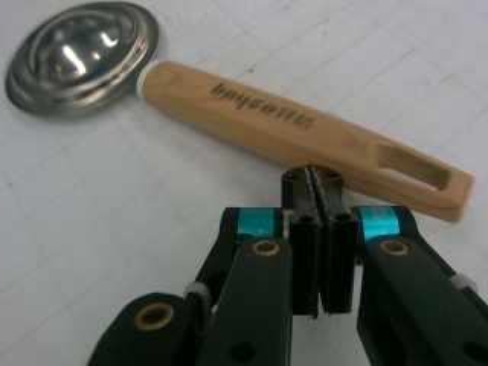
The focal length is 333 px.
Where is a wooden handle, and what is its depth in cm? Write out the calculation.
Position in the image: (302, 133)
Edge pixels: (140, 77), (466, 198)
Apparent size = √((466 - 140)² + (198 - 77)²) = 348 px
Real size ≈ 12.2 cm
Depth = focal length × real size / apparent size = 333 × 12.2 / 348 = 11.7 cm
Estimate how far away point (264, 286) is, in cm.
5.9
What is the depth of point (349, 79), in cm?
13.9
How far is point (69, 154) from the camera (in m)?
0.135
